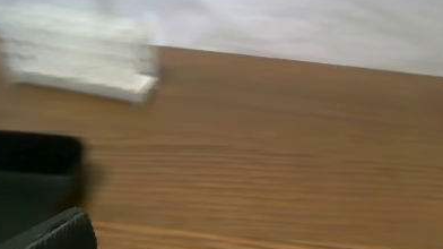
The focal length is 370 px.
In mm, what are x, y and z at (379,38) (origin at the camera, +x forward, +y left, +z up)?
(577, -260, 143)

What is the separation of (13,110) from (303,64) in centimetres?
41.0

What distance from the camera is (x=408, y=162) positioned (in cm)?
39.1

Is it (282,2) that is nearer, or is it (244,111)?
(244,111)

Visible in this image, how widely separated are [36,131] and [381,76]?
0.491 metres

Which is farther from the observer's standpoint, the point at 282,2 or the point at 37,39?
the point at 282,2

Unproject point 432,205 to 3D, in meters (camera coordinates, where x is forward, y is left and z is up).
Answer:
(0.336, -0.206, -0.080)

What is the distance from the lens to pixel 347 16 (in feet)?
1.859

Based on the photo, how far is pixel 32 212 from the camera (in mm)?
326

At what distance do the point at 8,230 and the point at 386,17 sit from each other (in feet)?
1.813

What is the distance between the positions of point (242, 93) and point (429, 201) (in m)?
0.271

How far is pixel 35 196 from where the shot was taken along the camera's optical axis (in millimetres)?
342

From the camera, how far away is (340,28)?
580mm

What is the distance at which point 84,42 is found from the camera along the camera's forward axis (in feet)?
1.486

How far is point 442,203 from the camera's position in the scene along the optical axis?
0.339 metres

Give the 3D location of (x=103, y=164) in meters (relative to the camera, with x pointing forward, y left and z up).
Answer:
(0.380, 0.113, -0.039)

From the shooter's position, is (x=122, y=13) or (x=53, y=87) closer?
(x=53, y=87)

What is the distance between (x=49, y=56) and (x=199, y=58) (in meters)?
0.216

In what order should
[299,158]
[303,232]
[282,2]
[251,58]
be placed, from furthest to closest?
1. [251,58]
2. [282,2]
3. [299,158]
4. [303,232]

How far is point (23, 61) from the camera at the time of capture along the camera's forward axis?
0.488 metres

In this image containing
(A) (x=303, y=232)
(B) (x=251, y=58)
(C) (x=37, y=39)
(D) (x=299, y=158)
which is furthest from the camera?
(B) (x=251, y=58)

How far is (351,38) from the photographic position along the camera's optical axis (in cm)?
58.4

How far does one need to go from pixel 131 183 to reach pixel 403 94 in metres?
0.409
